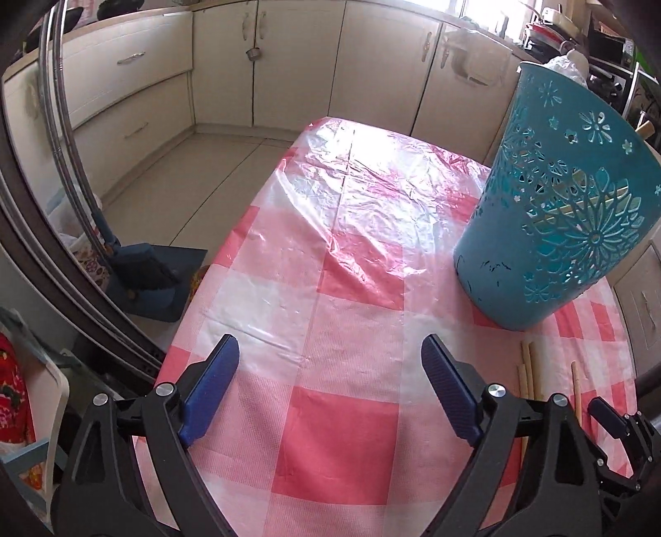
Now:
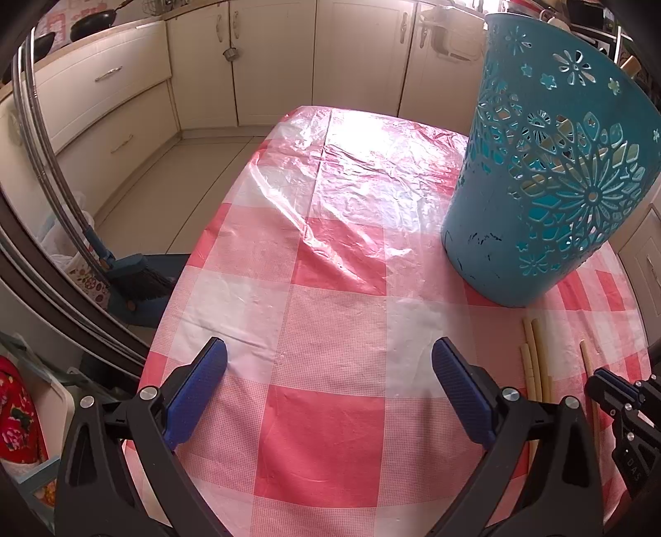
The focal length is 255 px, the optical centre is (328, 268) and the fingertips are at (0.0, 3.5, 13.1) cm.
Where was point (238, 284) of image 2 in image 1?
[266, 288]
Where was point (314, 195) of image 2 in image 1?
[339, 208]
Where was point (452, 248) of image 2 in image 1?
[464, 271]
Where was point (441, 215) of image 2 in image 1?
[454, 239]
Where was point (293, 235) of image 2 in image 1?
[319, 245]
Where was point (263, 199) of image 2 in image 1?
[291, 207]
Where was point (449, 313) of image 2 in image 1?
[457, 331]
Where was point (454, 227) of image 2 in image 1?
[467, 252]
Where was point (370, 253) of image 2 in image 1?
[390, 269]
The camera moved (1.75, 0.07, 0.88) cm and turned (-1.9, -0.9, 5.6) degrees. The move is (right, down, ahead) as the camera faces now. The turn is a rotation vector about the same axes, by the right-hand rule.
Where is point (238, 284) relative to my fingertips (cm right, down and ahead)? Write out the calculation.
Same point in image 1: (266, 288)
Lens distortion: small
With the camera's turn undone = (266, 288) rotated by (1.9, 0.9, -5.6) degrees = (272, 285)
Disparity in x = 272 − 238 = 34 px
Pixels from centre = 272 − 328 = -56 px
Depth = (focal length × move right − pixels from centre × move ahead) ÷ disparity = (255 × 1.75 − (-56) × 0.88) ÷ 34 = (446.25 − (-49.28)) ÷ 34 = 495.53 ÷ 34 = 14.6 cm
Right of the camera ≈ -5.4 cm
Down from the camera ≈ 1.0 cm
From the fingertips = (right, down, depth) − fingertips = (-5.4, 1.0, 14.6) − (0.0, 3.5, 13.1) = (-5.4, -2.5, 1.5) cm
Would closing now pinch that exact spot? no
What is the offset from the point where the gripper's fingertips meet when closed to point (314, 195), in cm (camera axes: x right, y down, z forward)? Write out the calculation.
Same point in image 1: (339, 208)
Lens distortion: small
With the camera's turn undone = (339, 208) rotated by (1.9, 0.9, -5.6) degrees = (337, 198)
Disparity in x = 337 − 314 = 23 px
Pixels from centre = 337 − 328 = 9 px
Depth = (focal length × move right − pixels from centre × move ahead) ÷ disparity = (255 × 1.75 − 9 × 0.88) ÷ 23 = (446.25 − 7.92) ÷ 23 = 438.33 ÷ 23 = 19.1 cm
Right of the camera ≈ -1.1 cm
Down from the camera ≈ -5.6 cm
From the fingertips = (right, down, depth) − fingertips = (-1.1, -5.6, 19.1) − (0.0, 3.5, 13.1) = (-1.1, -9.1, 6.0) cm
Would closing now pinch that exact spot? no
